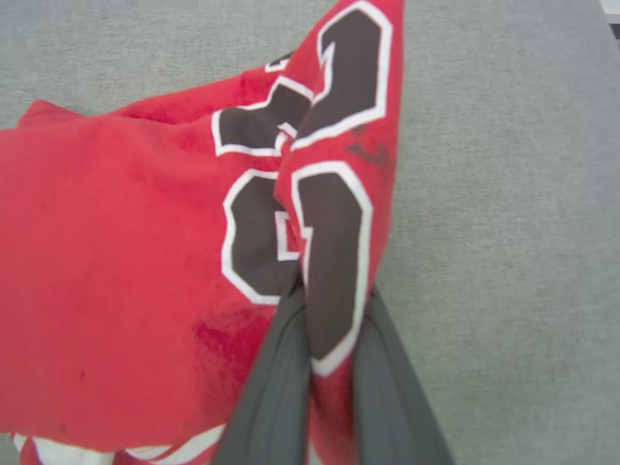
Prompt: Guess how far point <477, 388> is from the lens. A rough figure will do.
Response: approx. 6 in

Prompt: Which object, point <127, 48> or point <533, 243>, has more distance to the camera?
Response: point <127, 48>

Prompt: Which of these two is further from the camera: point <17, 230>, point <57, 106>?
Response: point <57, 106>

Prompt: How far is point <57, 106> away from point <520, 167>? A rough figure will do.
Response: approx. 10 in

Prompt: what is distance between point <17, 230> and point <533, 243>
A rough figure will do.
Response: approx. 10 in

Prompt: In this image, is point <194, 80> over 10 in away from the camera? Return a boolean.
Response: false

Prompt: What is the depth value of point <520, 167>? A rough figure will do.
Response: approx. 7 in

